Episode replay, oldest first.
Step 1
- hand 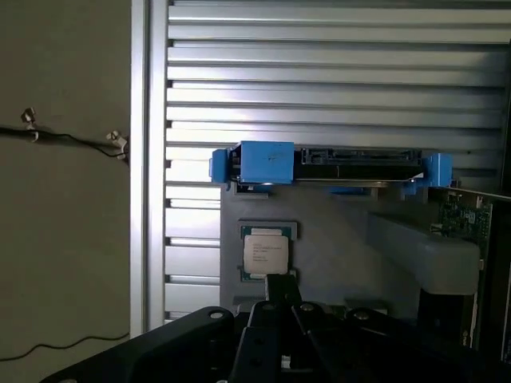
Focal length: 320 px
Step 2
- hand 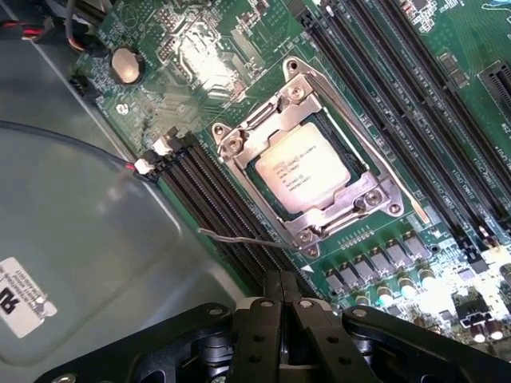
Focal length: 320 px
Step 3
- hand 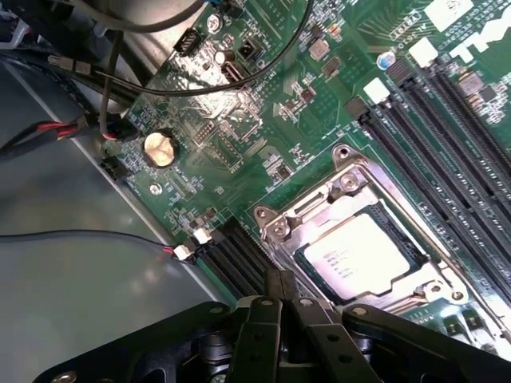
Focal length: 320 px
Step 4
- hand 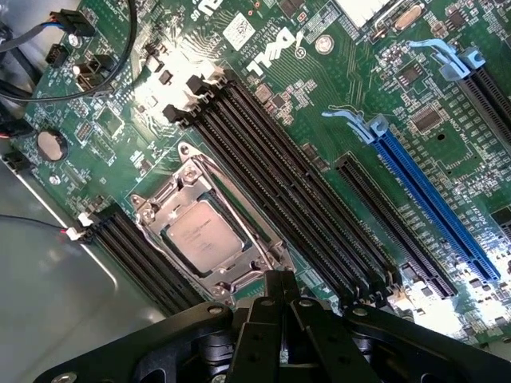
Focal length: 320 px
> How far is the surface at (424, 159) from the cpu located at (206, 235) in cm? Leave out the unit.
12.7
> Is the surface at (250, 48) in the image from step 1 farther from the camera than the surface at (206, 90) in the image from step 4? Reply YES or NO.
YES
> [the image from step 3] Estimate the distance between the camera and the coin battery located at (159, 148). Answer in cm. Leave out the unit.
18.2
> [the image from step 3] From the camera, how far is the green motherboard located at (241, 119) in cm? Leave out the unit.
16.6
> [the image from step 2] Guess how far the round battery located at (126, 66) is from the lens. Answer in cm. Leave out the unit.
19.1
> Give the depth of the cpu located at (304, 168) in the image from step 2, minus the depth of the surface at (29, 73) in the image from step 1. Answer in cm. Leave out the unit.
-99.1
